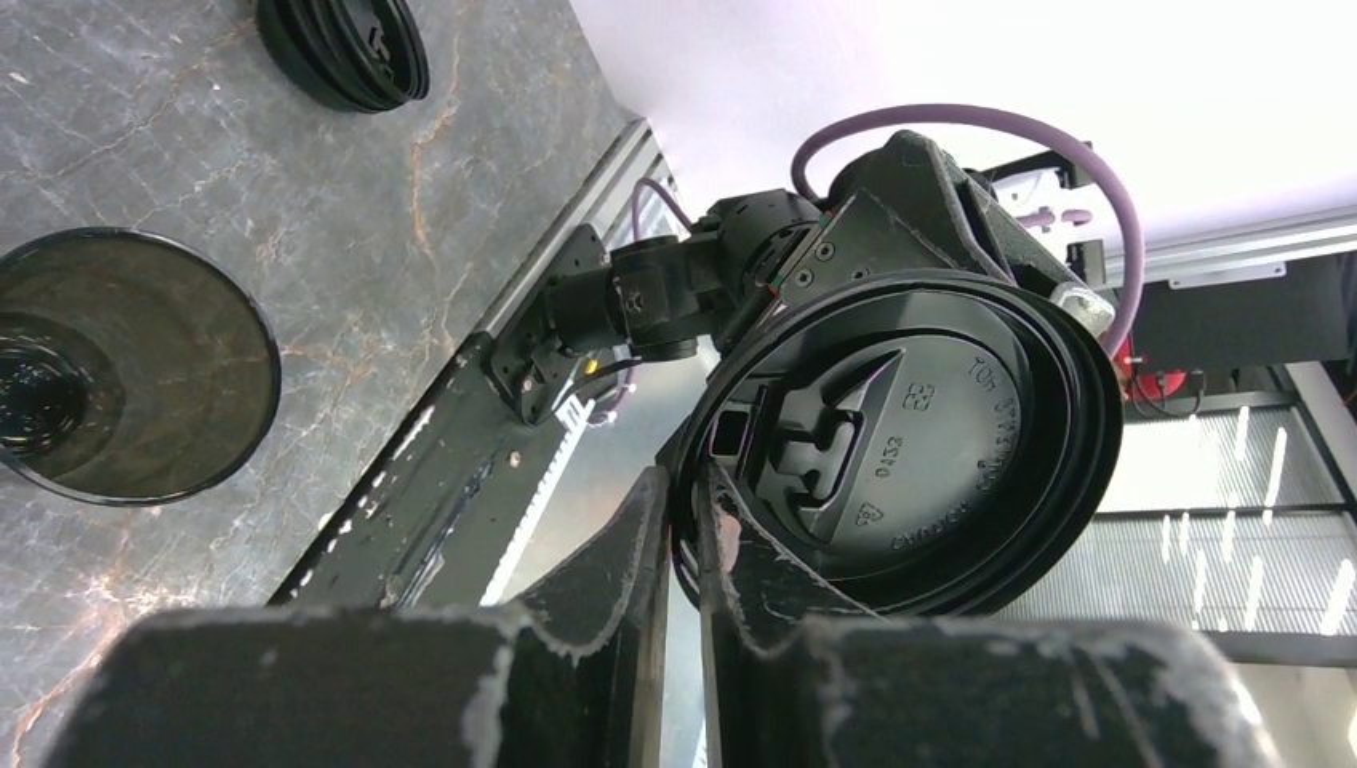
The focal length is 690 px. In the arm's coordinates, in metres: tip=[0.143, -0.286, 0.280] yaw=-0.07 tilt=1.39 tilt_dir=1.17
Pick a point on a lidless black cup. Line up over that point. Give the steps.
Lidless black cup: pixel (112, 368)
Where the gripper would land: (82, 537)
Gap right in the picture ~ -0.010 m (measured in the arm's xy plane; from this camera angle, the point appears right of the landing spot)
Gap up in the picture ~ 0.066 m
Picture right, in the arm's axes = (cos(yaw), sin(yaw)) = (cos(-0.07), sin(-0.07)) = (0.998, -0.070)
Picture up, in the arm's axes = (-sin(yaw), cos(yaw)) = (0.070, 0.998)
Move = gap right * picture right + gap up * picture up = -0.010 * (0.998, -0.070) + 0.066 * (0.070, 0.998) = (-0.005, 0.067) m
Target = tip + move = (0.143, -0.286) + (-0.005, 0.067) = (0.138, -0.219) m
Distance to move = sqrt((-0.005)**2 + 0.067**2) = 0.067 m
Lined up already (within 0.02 m)? 0.067 >= 0.02, so no
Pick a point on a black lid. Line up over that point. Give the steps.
Black lid: pixel (912, 432)
Where the gripper would land: (82, 537)
Gap right in the picture ~ 0.026 m
Gap up in the picture ~ 0.009 m
Picture right, in the arm's axes = (cos(yaw), sin(yaw)) = (cos(-0.07), sin(-0.07)) = (0.998, -0.070)
Picture up, in the arm's axes = (-sin(yaw), cos(yaw)) = (0.070, 0.998)
Move = gap right * picture right + gap up * picture up = 0.026 * (0.998, -0.070) + 0.009 * (0.070, 0.998) = (0.027, 0.007) m
Target = tip + move = (0.143, -0.286) + (0.027, 0.007) = (0.170, -0.279) m
Distance to move = sqrt(0.027**2 + 0.007**2) = 0.028 m
Lined up already (within 0.02 m)? 0.028 >= 0.02, so no
